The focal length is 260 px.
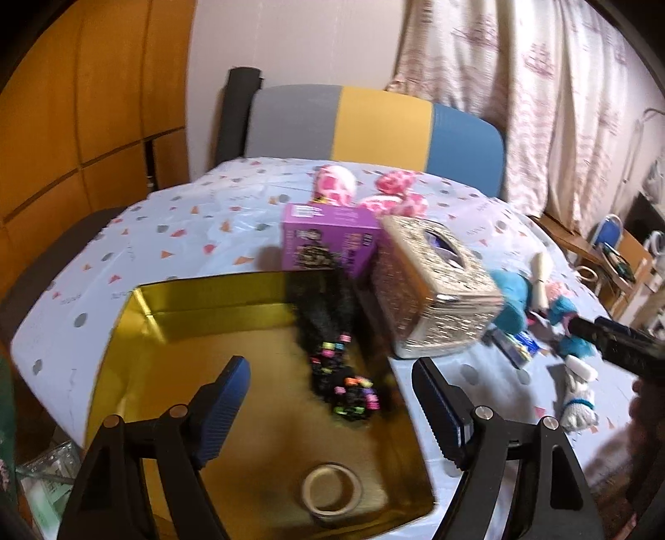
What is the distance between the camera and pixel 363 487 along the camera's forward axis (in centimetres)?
16.7

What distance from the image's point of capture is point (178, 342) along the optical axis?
0.842 ft

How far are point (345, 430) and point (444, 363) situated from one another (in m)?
0.146

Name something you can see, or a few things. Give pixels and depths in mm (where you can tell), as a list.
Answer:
- gold box (199, 307): 294 mm
- purple carton (328, 239): 298 mm
- white rolled cloth (575, 398)
- tape roll (331, 489): 161 mm
- pink spotted plush (397, 182): 384 mm
- glittery tissue box (432, 286): 223 mm

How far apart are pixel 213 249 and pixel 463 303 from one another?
1.238 feet

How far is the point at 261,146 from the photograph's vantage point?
0.903 m

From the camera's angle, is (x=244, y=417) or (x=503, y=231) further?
(x=503, y=231)

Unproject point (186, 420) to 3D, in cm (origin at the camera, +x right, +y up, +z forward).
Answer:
(-4.7, -4.2, 6.5)

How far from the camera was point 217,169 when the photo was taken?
2.581 feet

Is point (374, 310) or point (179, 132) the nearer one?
point (374, 310)

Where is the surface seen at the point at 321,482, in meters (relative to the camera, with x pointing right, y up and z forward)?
(-0.007, -0.156, 0.166)

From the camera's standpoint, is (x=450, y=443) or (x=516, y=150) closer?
(x=450, y=443)

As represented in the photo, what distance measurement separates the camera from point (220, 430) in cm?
7.4

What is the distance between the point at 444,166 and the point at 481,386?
90.2 centimetres

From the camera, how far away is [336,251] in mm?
309

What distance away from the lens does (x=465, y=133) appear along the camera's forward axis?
0.788 meters

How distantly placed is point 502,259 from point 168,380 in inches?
25.78

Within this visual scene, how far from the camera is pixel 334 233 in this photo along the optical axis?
0.966 ft
